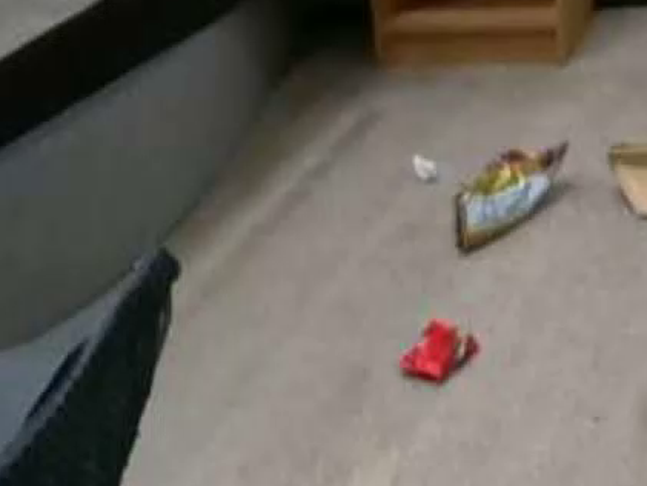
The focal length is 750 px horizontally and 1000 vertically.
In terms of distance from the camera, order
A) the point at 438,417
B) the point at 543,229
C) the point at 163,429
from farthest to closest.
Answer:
the point at 543,229
the point at 163,429
the point at 438,417

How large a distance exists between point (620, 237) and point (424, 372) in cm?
30.6

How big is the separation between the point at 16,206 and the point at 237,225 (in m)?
0.294

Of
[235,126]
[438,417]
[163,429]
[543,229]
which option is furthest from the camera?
[235,126]

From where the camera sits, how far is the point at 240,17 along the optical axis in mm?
1389

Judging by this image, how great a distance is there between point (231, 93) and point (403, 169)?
35.3 cm

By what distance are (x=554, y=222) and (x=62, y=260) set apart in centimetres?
62.3

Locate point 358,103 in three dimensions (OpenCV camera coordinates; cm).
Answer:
(6.9, -19.2, 141.6)

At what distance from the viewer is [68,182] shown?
3.290 ft

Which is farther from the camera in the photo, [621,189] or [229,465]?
[621,189]

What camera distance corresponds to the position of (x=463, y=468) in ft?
2.128

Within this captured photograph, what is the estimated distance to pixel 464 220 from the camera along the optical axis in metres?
0.916

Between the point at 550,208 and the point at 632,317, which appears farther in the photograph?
the point at 550,208

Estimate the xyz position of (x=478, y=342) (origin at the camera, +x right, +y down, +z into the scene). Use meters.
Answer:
(0.165, 0.079, 0.786)

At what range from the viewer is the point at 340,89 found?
4.904 ft

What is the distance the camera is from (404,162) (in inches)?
46.54

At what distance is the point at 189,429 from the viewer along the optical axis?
0.782 m

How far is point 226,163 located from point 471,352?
648 millimetres

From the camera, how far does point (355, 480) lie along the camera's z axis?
0.669 m

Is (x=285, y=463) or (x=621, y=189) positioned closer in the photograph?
(x=285, y=463)

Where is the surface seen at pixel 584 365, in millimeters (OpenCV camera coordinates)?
(258, 90, 714)

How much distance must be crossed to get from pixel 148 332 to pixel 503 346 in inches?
27.22

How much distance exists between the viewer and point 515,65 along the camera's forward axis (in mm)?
1421
